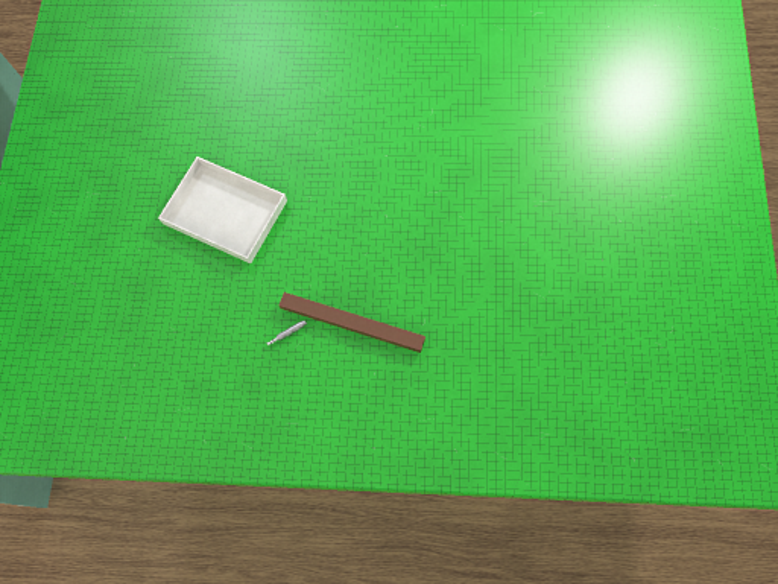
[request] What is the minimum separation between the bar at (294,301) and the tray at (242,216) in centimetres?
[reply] approximately 5.9 centimetres
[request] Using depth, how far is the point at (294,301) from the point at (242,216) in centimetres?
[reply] approximately 13.2 centimetres
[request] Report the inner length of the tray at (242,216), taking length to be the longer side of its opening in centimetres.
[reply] approximately 11.9 centimetres
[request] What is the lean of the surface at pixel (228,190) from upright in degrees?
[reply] approximately 90°
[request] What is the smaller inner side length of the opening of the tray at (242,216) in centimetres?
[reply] approximately 8.7 centimetres
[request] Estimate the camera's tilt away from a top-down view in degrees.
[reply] approximately 20°
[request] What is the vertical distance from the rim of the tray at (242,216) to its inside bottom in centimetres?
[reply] approximately 1.5 centimetres
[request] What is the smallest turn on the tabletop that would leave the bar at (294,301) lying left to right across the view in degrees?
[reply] approximately 19°
